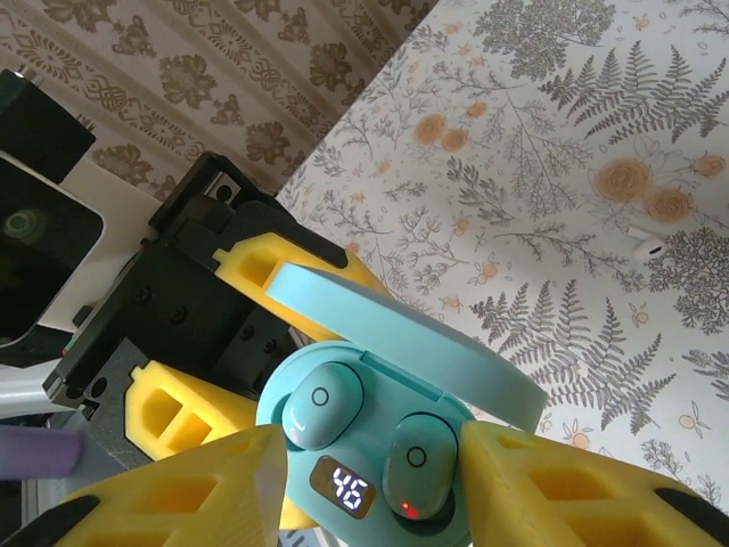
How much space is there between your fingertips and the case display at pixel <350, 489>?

1.5 cm

